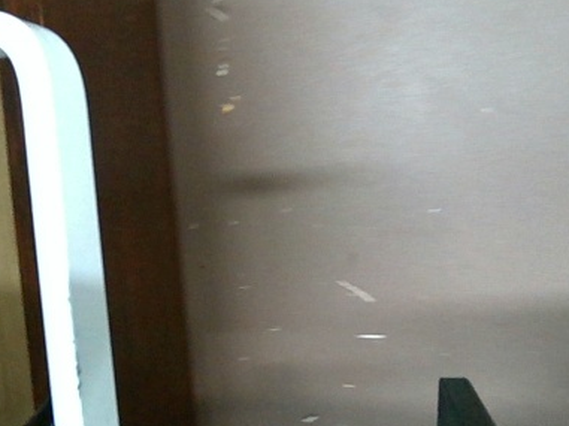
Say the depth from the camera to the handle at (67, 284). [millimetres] Close to 124 mm.
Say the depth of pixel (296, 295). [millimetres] Close to 269 mm.
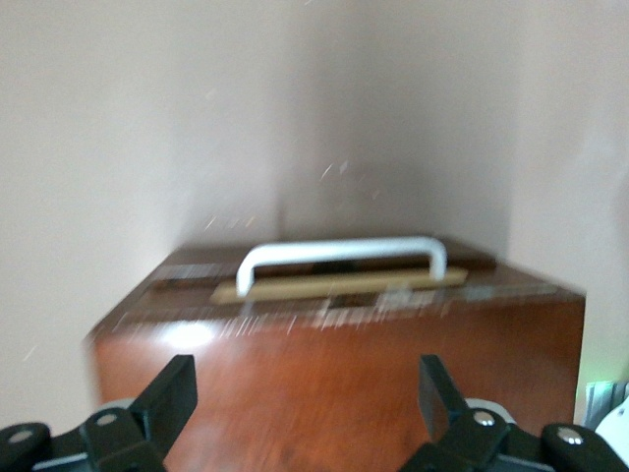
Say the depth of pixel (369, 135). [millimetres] Close to 442 mm.
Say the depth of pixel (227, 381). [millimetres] Close to 251 mm.
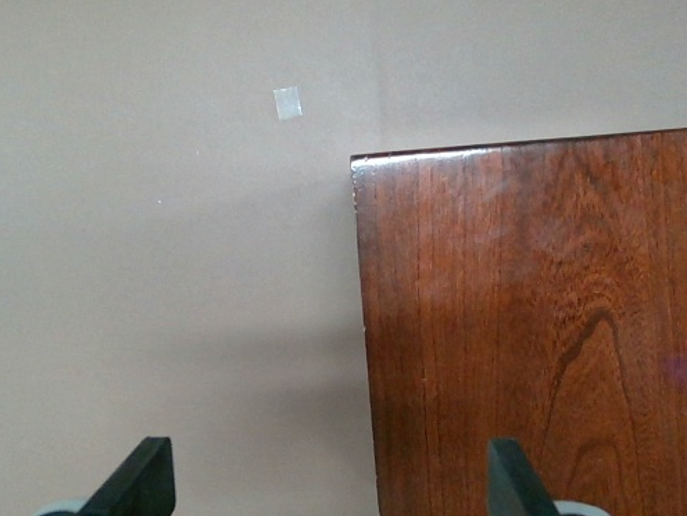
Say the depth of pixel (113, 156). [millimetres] Close to 549 mm.
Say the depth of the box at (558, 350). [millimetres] Close to 357 mm.
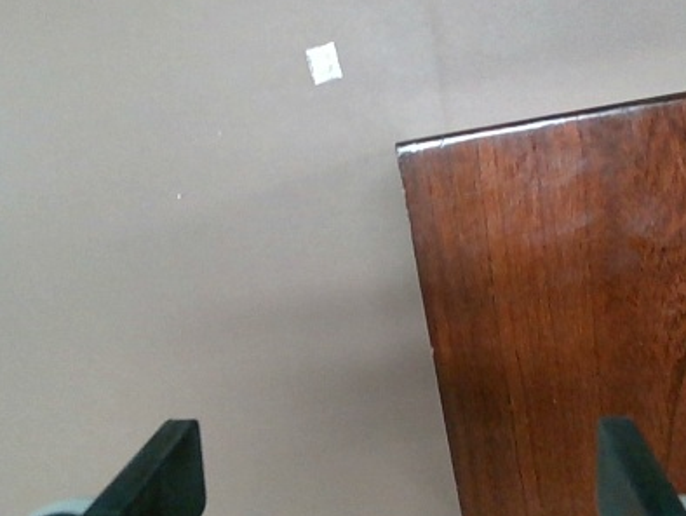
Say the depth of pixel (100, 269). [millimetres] Close to 600 mm.
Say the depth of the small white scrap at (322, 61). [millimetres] Close to 547 mm.
